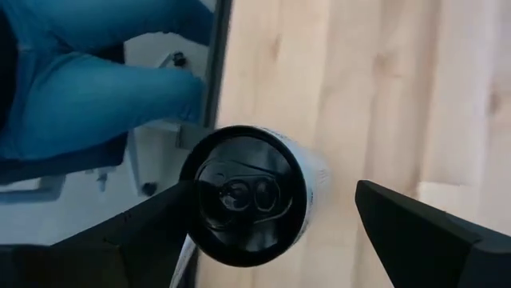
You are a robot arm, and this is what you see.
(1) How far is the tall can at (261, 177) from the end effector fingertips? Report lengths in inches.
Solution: About 0.5 in
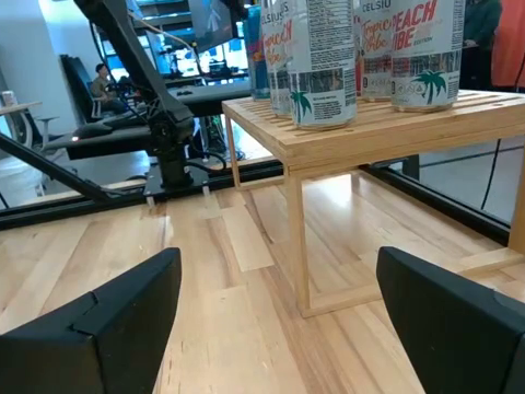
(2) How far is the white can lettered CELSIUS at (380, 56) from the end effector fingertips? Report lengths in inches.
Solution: About 13.6 in
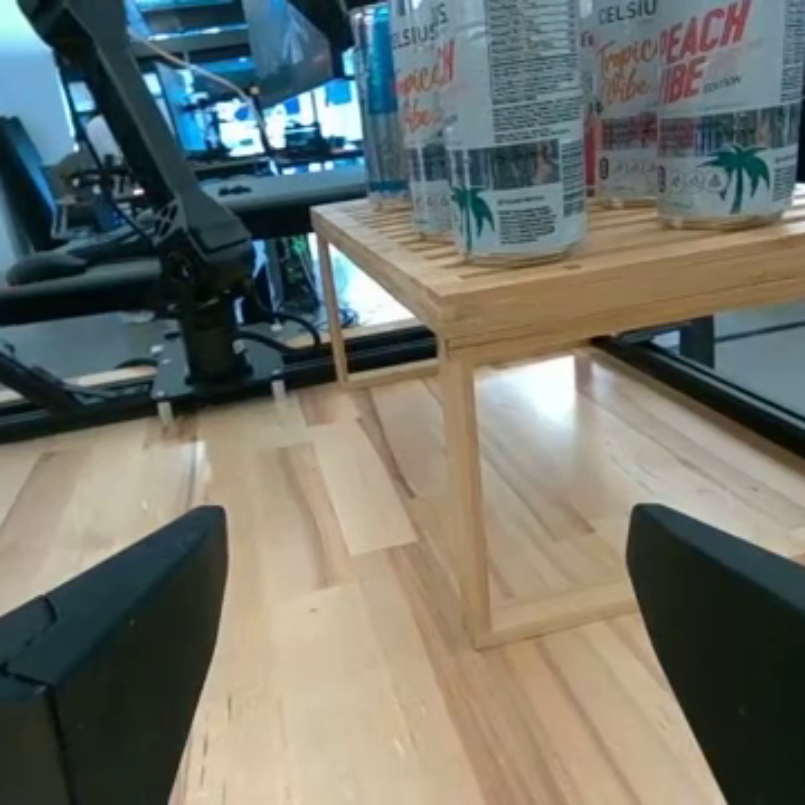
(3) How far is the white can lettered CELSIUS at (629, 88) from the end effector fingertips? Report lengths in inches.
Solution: About 13.7 in
